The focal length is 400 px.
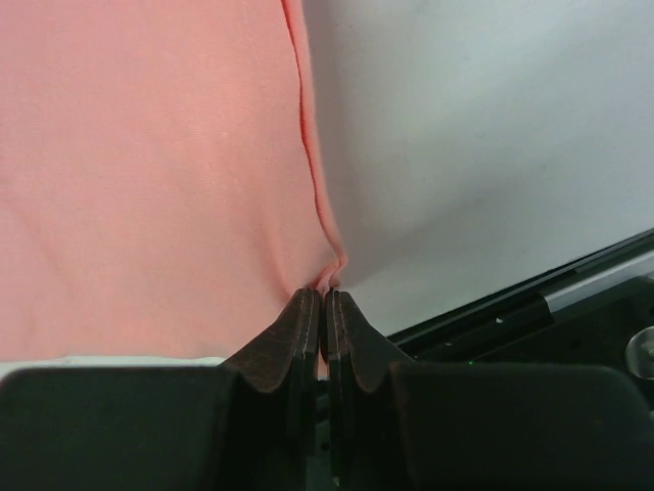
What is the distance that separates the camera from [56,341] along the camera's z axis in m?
0.208

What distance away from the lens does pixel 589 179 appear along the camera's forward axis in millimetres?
181

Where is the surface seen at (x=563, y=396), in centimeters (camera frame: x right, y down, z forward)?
(1.8, 1.2, 3.1)

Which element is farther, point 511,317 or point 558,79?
point 511,317

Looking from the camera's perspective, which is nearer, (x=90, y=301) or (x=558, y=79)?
(x=558, y=79)

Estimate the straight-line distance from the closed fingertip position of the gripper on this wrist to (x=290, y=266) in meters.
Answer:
0.043

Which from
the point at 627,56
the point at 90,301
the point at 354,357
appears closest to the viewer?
the point at 354,357

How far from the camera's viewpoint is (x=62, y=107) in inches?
7.00

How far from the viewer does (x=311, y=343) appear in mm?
96

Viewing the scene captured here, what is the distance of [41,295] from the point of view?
0.660 ft

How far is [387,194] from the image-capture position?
186 millimetres

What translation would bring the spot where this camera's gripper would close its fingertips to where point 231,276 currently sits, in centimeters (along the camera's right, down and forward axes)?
(-4.3, -0.3, 4.7)

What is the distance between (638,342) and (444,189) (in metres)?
0.120

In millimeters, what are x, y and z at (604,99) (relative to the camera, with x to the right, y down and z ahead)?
(121, -63, 173)

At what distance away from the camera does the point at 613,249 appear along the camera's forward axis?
0.188m

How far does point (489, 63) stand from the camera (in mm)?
171

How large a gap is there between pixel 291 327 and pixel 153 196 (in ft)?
0.399

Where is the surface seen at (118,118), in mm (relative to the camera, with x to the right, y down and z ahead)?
(-93, -56, 179)

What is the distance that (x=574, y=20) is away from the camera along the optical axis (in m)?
0.166

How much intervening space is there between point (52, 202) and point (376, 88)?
6.32 inches

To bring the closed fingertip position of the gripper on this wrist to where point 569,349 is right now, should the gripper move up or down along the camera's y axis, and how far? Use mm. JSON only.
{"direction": "down", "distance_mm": 32}

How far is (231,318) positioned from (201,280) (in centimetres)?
2.4

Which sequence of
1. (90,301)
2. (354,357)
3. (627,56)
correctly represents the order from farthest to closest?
(90,301) > (627,56) > (354,357)

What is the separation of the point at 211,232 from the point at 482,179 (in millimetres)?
129

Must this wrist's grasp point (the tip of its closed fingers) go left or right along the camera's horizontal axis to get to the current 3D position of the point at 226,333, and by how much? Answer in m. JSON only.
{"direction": "left", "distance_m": 0.047}

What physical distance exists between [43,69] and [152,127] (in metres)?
0.052

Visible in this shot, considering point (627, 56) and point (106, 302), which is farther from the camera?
point (106, 302)
